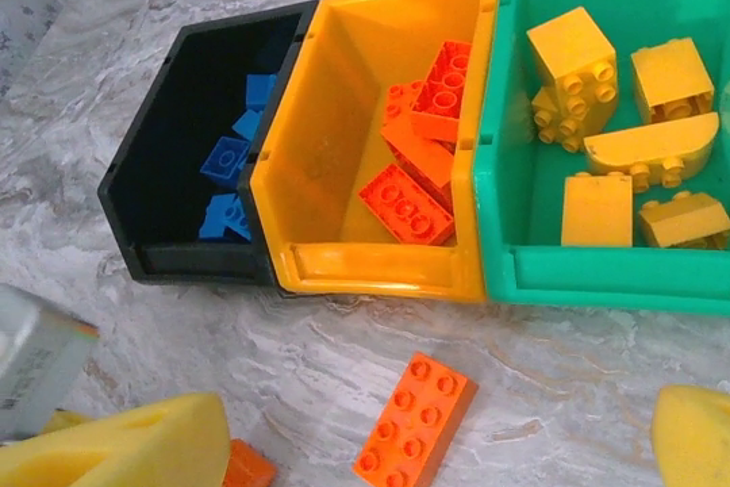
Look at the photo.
1. For the orange brick near (400, 457) to reach the blue lego near (223, 167), which depth direction relative to the camera is needed: farther or closer?
farther
2. If the orange brick near (400, 457) stays put, which way does the yellow brick near (599, 202) go to reach it, right or left?
left
3. Against the blue lego near (223, 167), is the orange bin near (373, 39) positioned right or left in this shot?
right
4. Vertically in the frame, which direction is the yellow brick near (599, 202) from the orange brick near (400, 457): down or up?
up
